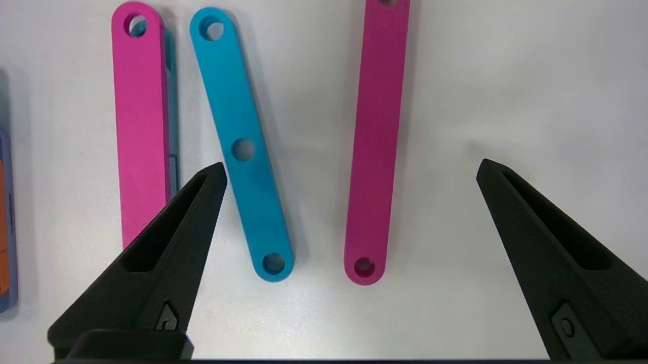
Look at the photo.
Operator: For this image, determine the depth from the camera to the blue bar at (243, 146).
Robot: 5.5 in or so.
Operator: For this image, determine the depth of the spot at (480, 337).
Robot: 5.9 in or so.
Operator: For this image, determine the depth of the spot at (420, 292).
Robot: 5.8 in or so.
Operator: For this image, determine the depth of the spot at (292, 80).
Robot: 5.5 in or so.
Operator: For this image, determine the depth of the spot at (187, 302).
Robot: 3.6 in or so.
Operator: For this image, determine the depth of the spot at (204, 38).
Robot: 5.3 in or so.
